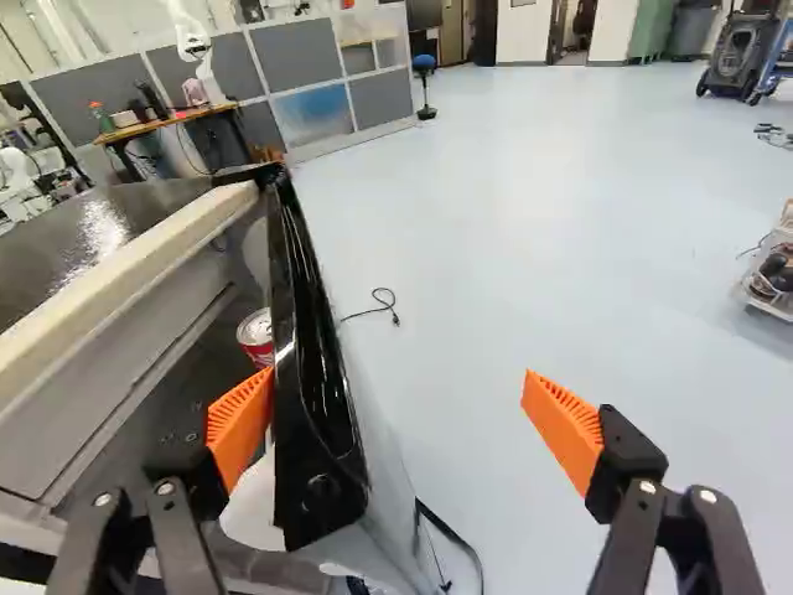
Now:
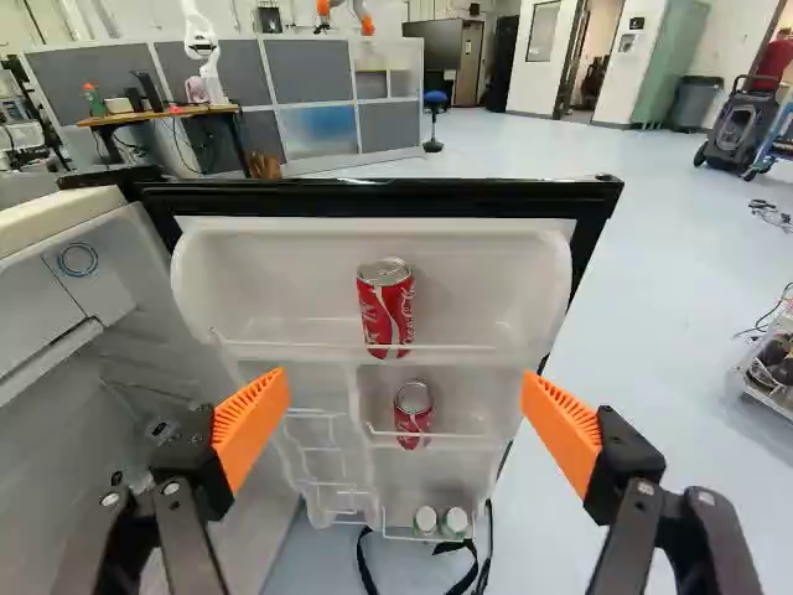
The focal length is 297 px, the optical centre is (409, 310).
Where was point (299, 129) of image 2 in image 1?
[294, 116]
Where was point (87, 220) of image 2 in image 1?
[243, 205]
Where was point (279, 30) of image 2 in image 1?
[261, 17]
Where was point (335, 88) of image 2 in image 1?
[325, 68]
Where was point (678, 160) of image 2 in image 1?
[679, 92]
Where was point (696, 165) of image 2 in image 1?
[699, 95]
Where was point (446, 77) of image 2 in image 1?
[429, 36]
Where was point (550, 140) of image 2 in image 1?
[546, 88]
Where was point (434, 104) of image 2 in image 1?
[423, 69]
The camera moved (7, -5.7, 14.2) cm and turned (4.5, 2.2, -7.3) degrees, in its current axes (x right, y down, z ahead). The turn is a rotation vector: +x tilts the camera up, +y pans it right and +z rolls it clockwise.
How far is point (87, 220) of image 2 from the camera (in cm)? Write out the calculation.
Same point in image 1: (243, 205)
Lens distortion: too large to triangulate
Depth by eye ≈ 26.1 cm
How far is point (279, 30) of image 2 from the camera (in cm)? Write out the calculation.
Same point in image 1: (261, 17)
Lens distortion: too large to triangulate
Depth by eye ≈ 265.7 cm
